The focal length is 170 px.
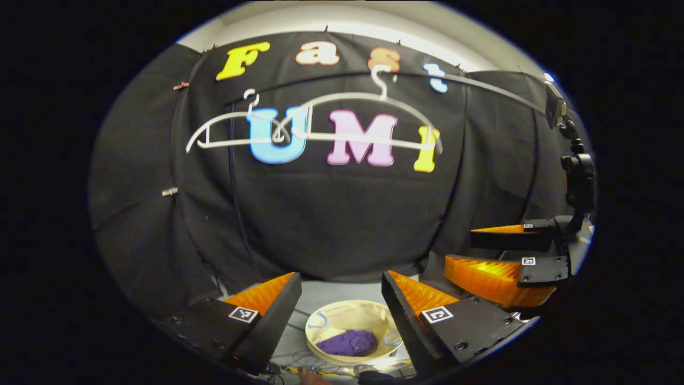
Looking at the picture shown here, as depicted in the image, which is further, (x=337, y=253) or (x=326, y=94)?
(x=337, y=253)

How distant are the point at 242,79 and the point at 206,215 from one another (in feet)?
2.975

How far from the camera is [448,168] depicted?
87.7 cm

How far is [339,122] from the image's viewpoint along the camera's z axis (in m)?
0.757

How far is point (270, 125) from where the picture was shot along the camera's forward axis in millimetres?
704

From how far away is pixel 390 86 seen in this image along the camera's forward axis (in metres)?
0.715

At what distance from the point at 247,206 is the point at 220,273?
27.31 inches

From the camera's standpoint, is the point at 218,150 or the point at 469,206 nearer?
the point at 218,150

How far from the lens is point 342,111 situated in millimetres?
739

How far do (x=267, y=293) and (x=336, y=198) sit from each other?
0.765m

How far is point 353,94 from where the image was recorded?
71.6 centimetres

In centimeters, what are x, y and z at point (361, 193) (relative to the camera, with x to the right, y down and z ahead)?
(10.2, -1.1, 87.8)

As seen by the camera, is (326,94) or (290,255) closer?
(326,94)

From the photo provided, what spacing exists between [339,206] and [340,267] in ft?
1.598

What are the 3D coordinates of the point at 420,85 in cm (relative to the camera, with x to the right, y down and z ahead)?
(41.8, -66.3, 66.2)

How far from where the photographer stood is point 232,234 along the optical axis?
0.842 m

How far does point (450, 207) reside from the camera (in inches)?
37.37
